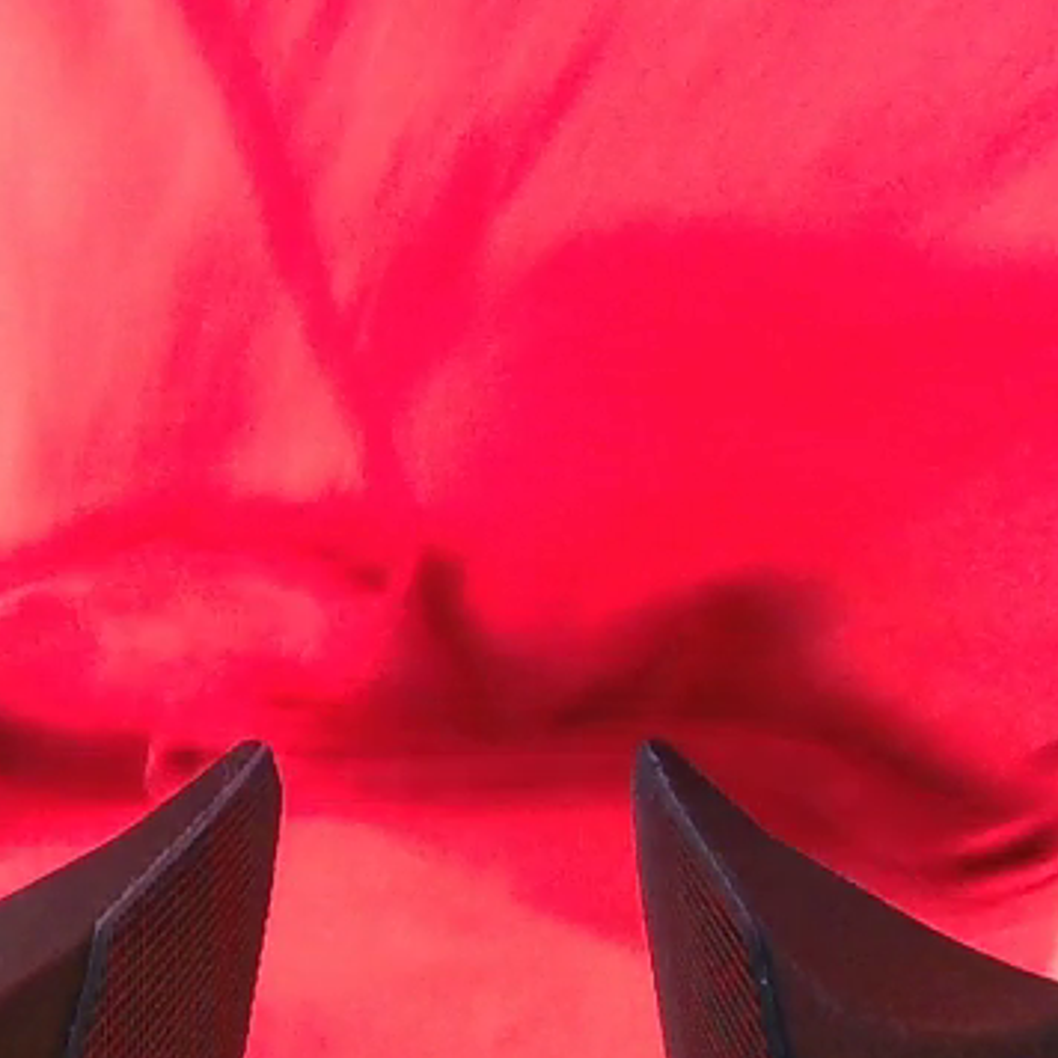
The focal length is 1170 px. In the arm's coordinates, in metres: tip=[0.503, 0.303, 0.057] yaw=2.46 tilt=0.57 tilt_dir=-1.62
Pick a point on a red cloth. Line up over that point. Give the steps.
Red cloth: pixel (450, 349)
Spot straight below the gripper: (513, 685)
Gap right in the picture ≈ -0.009 m
Gap up in the picture ≈ 0.048 m
Picture right, in the arm's axes = (cos(yaw), sin(yaw)) = (cos(2.46), sin(2.46)) = (-0.777, 0.630)
Picture up, in the arm's axes = (-sin(yaw), cos(yaw)) = (-0.630, -0.777)
Move = gap right · picture right + gap up · picture up = -0.009 · (-0.777, 0.630) + 0.048 · (-0.630, -0.777) = (-0.023, -0.043) m
Target = tip + move = (0.503, 0.303) + (-0.023, -0.043) = (0.480, 0.260) m
Length of the move = √((-0.023)² + (-0.043)²) = 0.049 m
Lined up before the move (within 0.02 m)? 0.049 ≥ 0.02, so no
